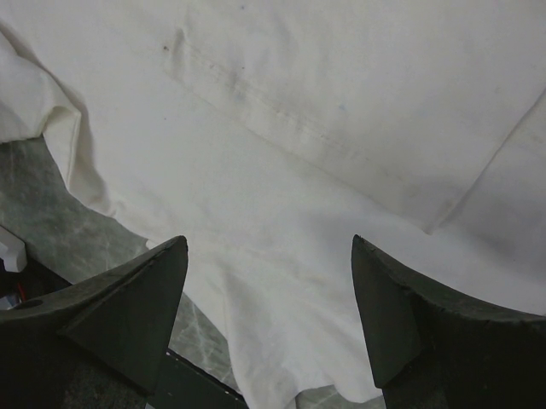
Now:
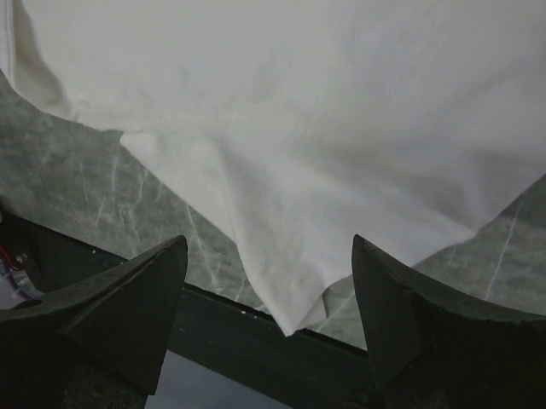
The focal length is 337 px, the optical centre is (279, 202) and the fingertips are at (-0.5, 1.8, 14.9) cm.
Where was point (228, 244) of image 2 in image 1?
[221, 337]
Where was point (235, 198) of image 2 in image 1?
[233, 315]
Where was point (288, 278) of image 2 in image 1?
[268, 380]
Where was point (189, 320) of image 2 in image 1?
[178, 386]
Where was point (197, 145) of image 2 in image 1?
[208, 266]
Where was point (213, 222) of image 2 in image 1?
[212, 320]
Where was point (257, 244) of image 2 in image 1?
[245, 351]
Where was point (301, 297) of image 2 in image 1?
[276, 398]
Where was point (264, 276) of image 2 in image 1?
[248, 377]
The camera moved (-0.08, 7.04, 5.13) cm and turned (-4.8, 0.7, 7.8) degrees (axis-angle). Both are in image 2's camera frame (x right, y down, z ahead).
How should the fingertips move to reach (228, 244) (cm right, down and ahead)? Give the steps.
Same point in image 1: (221, 337)
Lens distortion: small
Without the rotation = (221, 337) rotated by (4.8, -0.7, -7.8) degrees = (235, 312)
Disparity in y = 312 - 244 = 68 px
Pixels from centre = 312 - 202 = 110 px
Depth = (focal length · move down - pixels from centre · move ahead) / disparity = (337 · 7.04 - 110 · 5.13) / 68 = (2372.48 - 564.3) / 68 = 1808.18 / 68 = 26.6 cm
Right of the camera = (x - centre x) · depth / focal length = (228 - 279) · 26.6 / 337 = -4.0 cm
Down from the camera = (y - centre y) · depth / focal length = (244 - 202) · 26.6 / 337 = 3.3 cm
Offset = (right, down, depth) - fingertips = (-4.0, 3.3, 26.6) - (-0.5, 1.8, 14.9) = (-3.5, 1.5, 11.7) cm
Between the fingers? no
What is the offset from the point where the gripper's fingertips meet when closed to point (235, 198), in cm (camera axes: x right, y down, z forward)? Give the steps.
Same point in image 1: (233, 315)
Lens distortion: small
Without the rotation = (233, 315) rotated by (4.8, -0.7, -7.8) degrees = (244, 290)
Disparity in y = 290 - 198 = 92 px
Pixels from centre = 290 - 202 = 88 px
Depth = (focal length · move down - pixels from centre · move ahead) / disparity = (337 · 7.04 - 88 · 5.13) / 92 = (2372.48 - 451.44) / 92 = 1921.04 / 92 = 20.9 cm
Right of the camera = (x - centre x) · depth / focal length = (235 - 279) · 20.9 / 337 = -2.7 cm
Down from the camera = (y - centre y) · depth / focal length = (198 - 202) · 20.9 / 337 = -0.2 cm
Offset = (right, down, depth) - fingertips = (-2.7, -0.2, 20.9) - (-0.5, 1.8, 14.9) = (-2.2, -2.0, 6.0) cm
Between the fingers? no
